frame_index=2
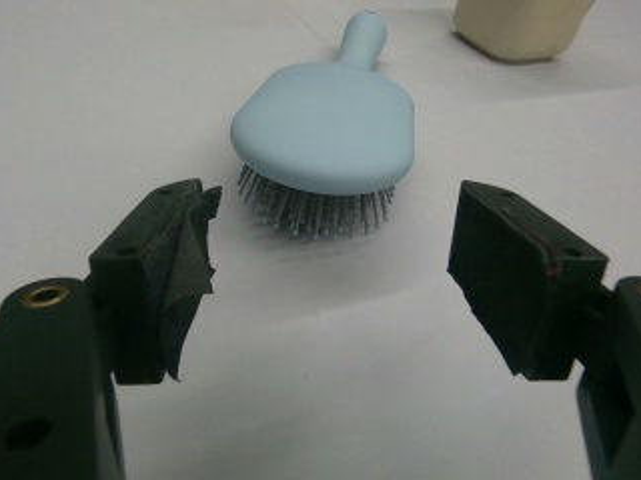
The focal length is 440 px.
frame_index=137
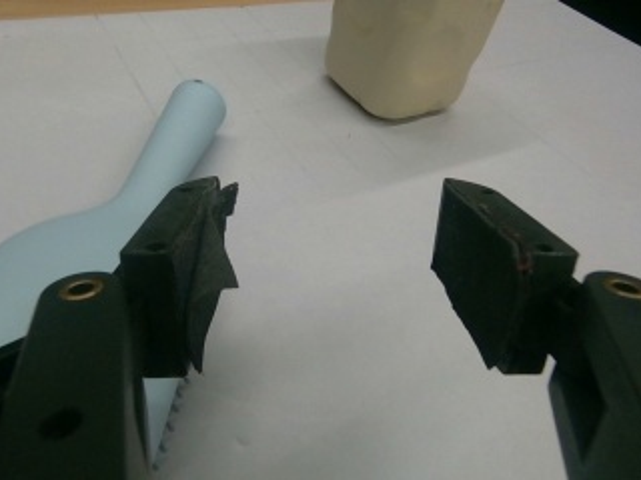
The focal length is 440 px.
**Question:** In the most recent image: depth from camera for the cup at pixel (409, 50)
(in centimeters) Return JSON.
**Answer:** {"estimate_cm": 24.8}

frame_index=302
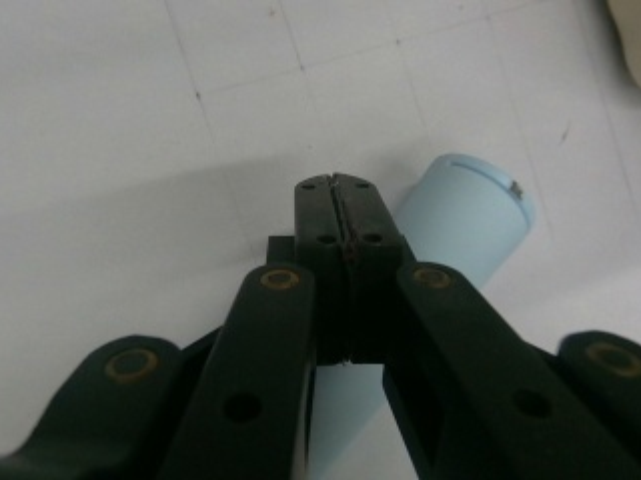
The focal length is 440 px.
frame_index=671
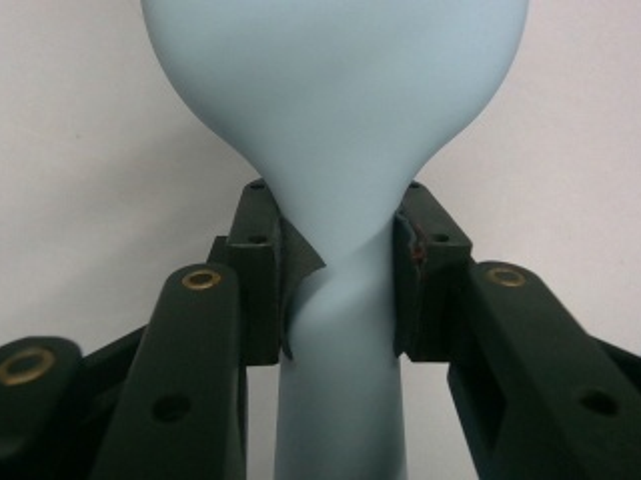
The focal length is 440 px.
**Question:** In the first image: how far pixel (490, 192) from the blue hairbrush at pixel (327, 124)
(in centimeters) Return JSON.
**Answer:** {"estimate_cm": 8.1}

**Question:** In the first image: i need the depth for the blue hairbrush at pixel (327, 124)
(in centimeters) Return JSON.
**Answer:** {"estimate_cm": 16.7}

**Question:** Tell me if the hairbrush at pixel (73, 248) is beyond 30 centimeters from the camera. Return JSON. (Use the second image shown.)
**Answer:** {"estimate": false}

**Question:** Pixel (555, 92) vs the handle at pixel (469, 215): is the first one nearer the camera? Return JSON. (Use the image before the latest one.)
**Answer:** {"estimate": false}

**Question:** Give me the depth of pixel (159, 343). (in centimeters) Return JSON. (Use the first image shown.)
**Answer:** {"estimate_cm": 7.8}

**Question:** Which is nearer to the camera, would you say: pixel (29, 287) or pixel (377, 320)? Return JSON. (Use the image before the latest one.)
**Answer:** {"estimate": "pixel (377, 320)"}

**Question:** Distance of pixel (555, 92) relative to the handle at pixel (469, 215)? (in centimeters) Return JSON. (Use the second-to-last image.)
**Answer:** {"estimate_cm": 6.4}

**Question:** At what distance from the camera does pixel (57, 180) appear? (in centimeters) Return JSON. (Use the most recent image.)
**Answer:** {"estimate_cm": 14.9}

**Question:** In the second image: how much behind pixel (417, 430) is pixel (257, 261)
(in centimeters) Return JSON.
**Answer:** {"estimate_cm": 3.8}

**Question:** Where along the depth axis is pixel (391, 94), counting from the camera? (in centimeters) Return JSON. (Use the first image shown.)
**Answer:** {"estimate_cm": 19.9}

